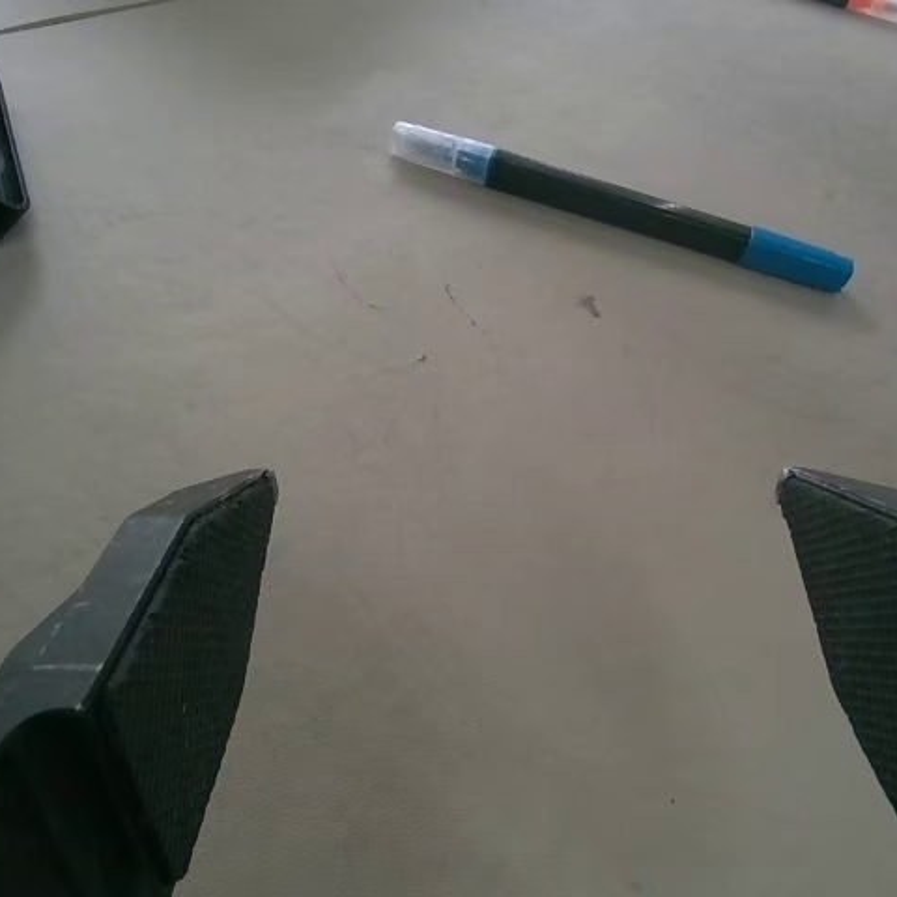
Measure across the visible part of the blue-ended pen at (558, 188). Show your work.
True size ≈ 13.6 cm
Endpoints: (393, 138), (849, 276)
Apparent size = √((849 − 393)² + (276 − 138)²) = 476 px
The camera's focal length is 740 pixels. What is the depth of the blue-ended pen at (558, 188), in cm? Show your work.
Depth = focal length × true size ÷ apparent size = 740 × 13.6 ÷ 476 = 21.1 cm
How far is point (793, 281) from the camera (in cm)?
21.0
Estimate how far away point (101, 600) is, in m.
0.07
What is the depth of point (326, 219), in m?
0.19
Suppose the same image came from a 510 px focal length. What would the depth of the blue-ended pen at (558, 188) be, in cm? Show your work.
Depth = focal length × true size ÷ apparent size = 510 × 13.6 ÷ 476 = 14.6 cm
